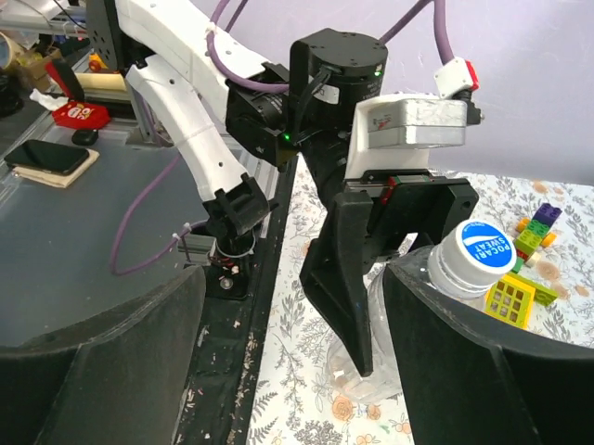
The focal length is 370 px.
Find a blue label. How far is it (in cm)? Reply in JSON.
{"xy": [485, 243], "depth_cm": 16.2}
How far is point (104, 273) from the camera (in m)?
0.58
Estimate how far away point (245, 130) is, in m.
0.34
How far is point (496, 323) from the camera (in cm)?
8.8
